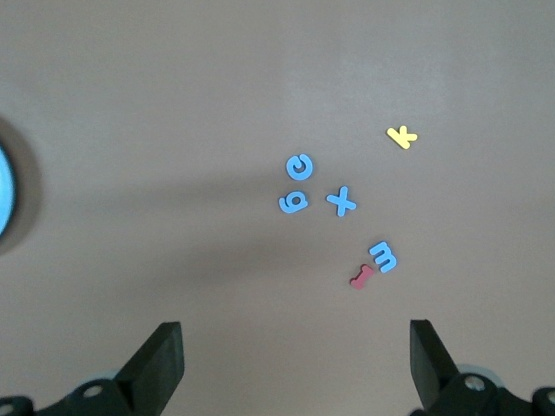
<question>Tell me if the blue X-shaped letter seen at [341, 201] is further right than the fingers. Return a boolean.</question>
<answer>True</answer>
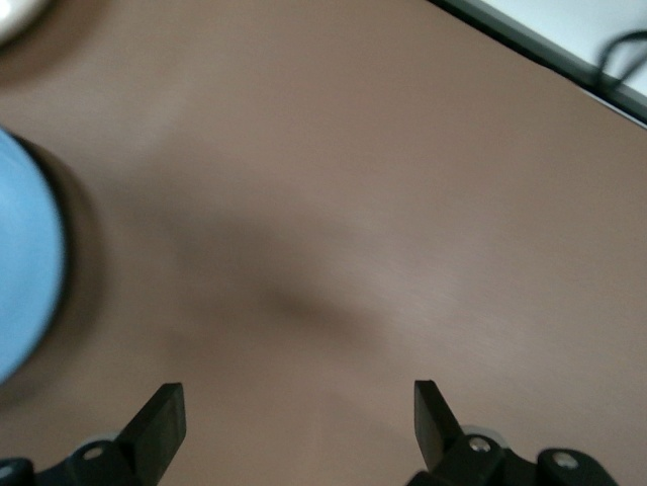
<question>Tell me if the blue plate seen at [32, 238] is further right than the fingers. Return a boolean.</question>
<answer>False</answer>
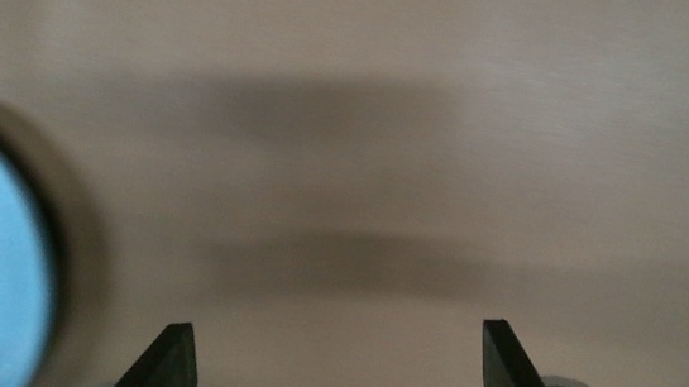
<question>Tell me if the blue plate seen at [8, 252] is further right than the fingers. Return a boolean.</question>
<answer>False</answer>
